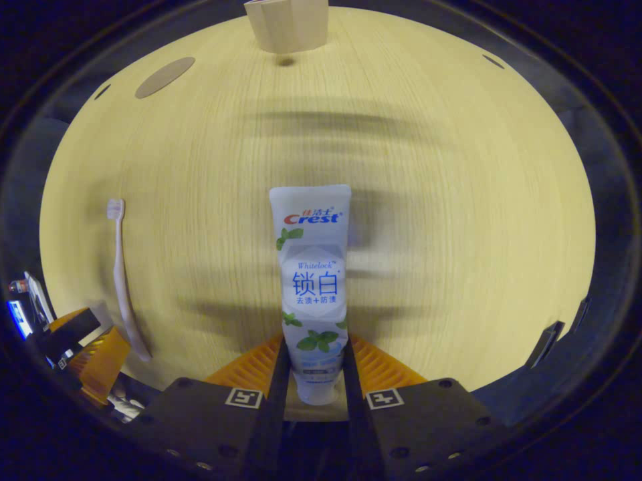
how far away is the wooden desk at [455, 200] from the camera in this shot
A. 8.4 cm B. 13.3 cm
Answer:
B
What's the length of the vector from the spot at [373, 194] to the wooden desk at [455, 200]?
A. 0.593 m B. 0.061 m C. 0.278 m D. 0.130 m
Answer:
B
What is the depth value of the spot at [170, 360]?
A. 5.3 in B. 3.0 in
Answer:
A
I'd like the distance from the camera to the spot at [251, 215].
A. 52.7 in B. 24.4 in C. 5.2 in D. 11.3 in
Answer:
C
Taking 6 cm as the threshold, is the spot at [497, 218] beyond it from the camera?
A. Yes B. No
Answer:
A
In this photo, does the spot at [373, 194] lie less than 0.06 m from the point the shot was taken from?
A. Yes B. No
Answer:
B
